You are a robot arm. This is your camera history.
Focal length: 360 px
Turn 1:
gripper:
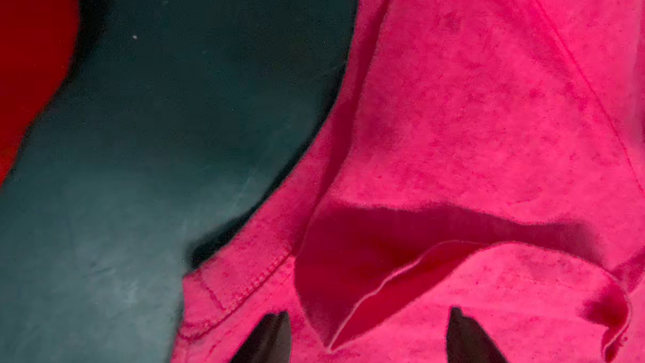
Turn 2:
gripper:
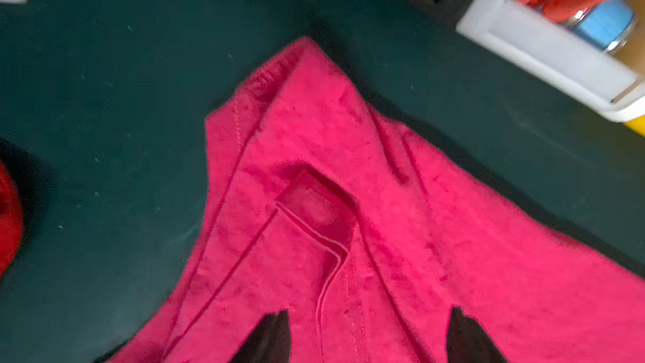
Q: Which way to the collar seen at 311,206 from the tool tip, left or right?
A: Left.
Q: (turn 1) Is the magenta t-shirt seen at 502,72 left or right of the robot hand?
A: Right.
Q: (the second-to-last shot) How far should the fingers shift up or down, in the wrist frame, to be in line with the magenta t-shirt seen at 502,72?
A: 4.2 cm up.
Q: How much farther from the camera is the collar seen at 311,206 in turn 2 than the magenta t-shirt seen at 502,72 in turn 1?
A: 5.6 cm.
